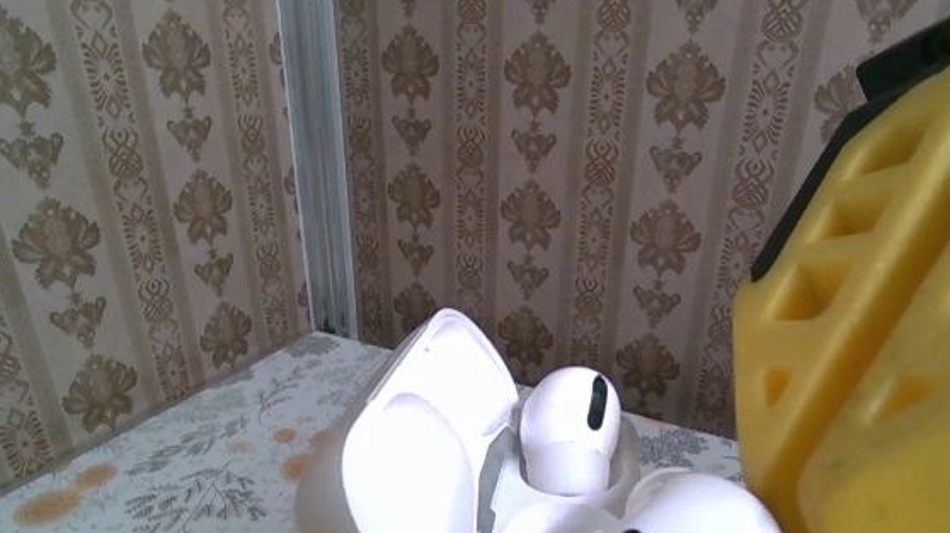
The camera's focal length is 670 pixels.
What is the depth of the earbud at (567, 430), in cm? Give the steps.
Real span ≈ 1.4 cm
Opposite edges: (520, 430), (618, 430)
Span in pixels = 618 - 520 = 98 px
Depth = focal length · real span / span in pixels = 670 · 1.4 / 98 = 9.6 cm
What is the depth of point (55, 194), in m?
0.517
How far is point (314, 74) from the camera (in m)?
0.697
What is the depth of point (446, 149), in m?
0.692
